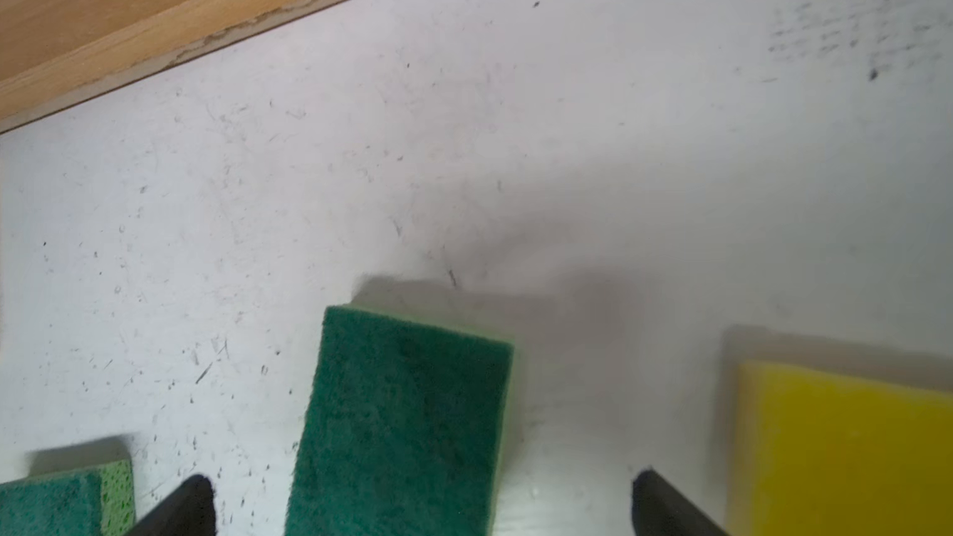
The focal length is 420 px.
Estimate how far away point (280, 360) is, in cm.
18.1
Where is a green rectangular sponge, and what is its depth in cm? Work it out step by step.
Pixel: (393, 486)
Opposite edges: (295, 468), (493, 499)
Size in pixels = √((493 - 295)² + (499 - 468)²) = 200 px
True size ≈ 7.0 cm
Depth = focal length × true size / size in pixels = 420 × 7.0 / 200 = 14.7 cm
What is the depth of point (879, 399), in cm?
10.8
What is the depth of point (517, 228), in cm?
16.0
